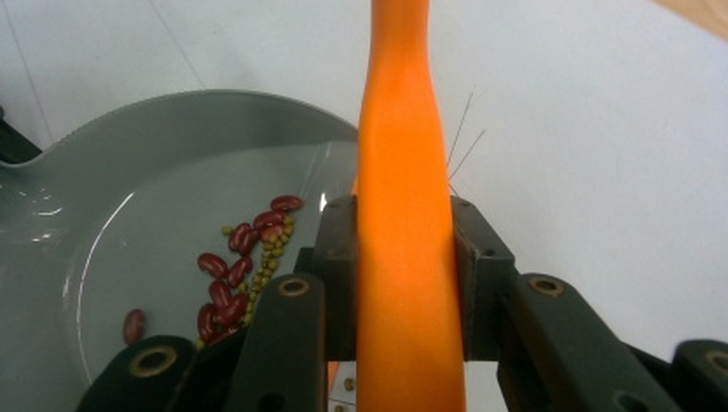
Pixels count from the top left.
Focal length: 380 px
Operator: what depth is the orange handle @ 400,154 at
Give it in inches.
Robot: 3.8
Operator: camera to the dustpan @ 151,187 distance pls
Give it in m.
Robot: 0.198
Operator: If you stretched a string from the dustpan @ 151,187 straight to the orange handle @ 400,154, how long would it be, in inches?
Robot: 6.2
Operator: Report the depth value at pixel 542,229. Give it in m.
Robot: 0.188
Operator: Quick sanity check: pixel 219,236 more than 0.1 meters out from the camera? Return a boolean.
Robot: True
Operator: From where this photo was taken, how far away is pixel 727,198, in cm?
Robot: 19.4
